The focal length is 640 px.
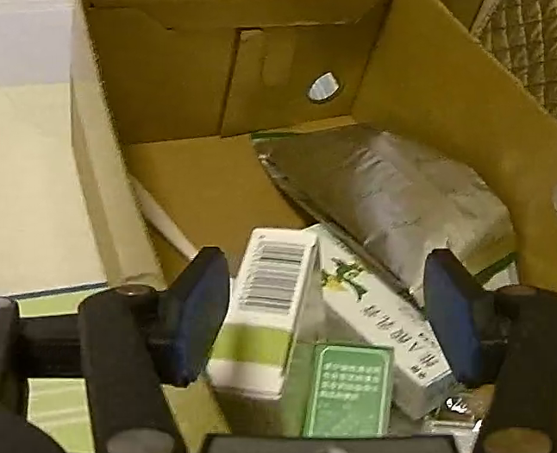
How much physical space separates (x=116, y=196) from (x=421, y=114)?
22.9 cm

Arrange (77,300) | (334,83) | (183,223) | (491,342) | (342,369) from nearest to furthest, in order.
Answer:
(491,342) < (342,369) < (77,300) < (183,223) < (334,83)

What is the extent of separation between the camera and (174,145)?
424 mm

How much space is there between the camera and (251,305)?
21.5 centimetres

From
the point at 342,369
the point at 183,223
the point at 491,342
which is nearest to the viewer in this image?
the point at 491,342

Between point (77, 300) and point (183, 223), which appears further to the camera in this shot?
point (183, 223)

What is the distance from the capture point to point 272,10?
37.0 centimetres

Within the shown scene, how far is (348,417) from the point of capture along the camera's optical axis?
23.2 cm

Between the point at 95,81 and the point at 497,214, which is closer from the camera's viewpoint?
the point at 95,81

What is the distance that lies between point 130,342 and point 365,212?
27.0 cm

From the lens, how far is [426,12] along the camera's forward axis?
37.6 centimetres

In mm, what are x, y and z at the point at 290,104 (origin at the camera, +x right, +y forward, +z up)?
(8, 445, 85)

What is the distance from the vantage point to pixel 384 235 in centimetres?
33.6

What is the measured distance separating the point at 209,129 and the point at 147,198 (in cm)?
7.6

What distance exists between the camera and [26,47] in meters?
0.46

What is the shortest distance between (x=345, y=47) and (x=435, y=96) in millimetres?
75

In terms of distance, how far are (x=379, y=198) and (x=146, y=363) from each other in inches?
10.97

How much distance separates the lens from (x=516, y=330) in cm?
9.2

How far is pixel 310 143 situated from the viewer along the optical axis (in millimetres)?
406

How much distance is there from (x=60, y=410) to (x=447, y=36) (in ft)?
0.99

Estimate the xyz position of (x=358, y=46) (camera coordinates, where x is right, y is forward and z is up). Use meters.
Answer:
(0.054, 0.426, 0.123)

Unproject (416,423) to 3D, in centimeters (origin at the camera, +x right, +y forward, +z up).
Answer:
(6.2, 28.9, -9.4)

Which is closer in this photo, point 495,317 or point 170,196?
point 495,317
